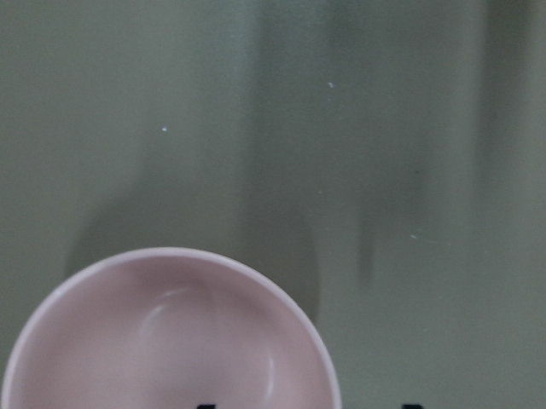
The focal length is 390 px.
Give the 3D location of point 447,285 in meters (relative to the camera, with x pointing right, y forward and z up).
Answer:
(0.093, 0.210, -0.044)

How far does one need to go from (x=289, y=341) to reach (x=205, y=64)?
14.6 centimetres

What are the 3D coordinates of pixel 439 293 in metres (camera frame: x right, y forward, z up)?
(0.088, 0.211, -0.048)

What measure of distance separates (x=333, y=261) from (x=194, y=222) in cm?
7.6

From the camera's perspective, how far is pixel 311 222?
20.9 centimetres

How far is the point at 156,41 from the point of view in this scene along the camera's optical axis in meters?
0.21

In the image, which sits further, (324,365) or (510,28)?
(510,28)

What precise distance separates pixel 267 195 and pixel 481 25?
0.15 m

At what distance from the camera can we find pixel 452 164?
21.0 cm

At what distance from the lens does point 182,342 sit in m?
0.20

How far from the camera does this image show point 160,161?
20.8 cm

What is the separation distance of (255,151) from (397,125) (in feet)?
0.25

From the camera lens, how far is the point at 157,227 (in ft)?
0.69

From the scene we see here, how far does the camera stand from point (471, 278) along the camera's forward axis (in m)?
0.21

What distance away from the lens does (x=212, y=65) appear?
0.682 ft

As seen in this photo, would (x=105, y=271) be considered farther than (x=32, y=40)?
No

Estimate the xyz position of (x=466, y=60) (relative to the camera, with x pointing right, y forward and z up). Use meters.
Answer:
(0.102, 0.209, 0.076)

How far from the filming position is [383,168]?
0.21 metres

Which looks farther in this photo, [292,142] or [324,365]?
[292,142]

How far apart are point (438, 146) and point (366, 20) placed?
76 mm

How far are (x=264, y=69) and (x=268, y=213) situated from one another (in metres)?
0.08
